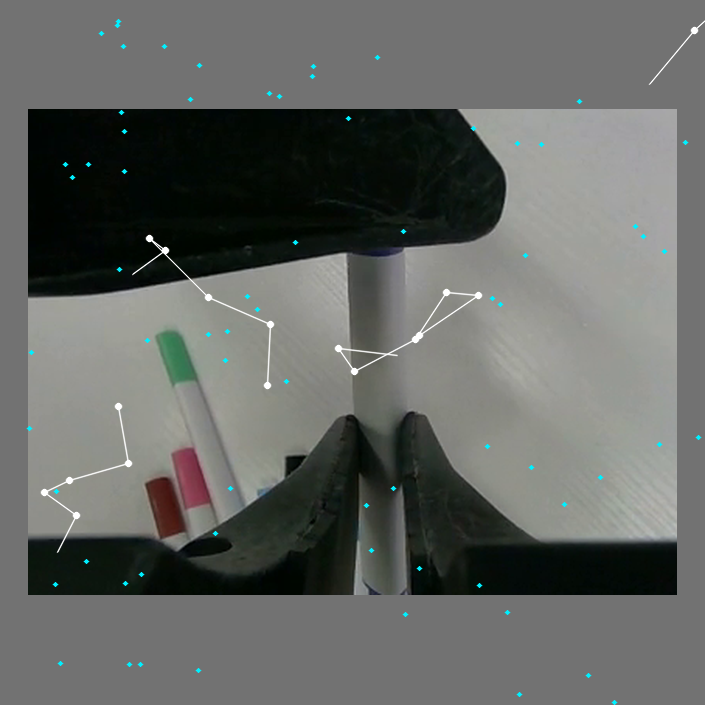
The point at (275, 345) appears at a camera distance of 321 mm.
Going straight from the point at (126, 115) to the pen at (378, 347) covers 68 mm.
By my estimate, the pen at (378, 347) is 132 mm from the camera.
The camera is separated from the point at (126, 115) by 81 mm.
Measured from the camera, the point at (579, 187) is 294 mm away.
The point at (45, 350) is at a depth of 355 mm.
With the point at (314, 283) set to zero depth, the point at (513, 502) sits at -45 mm.
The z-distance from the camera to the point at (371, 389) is 136 mm.
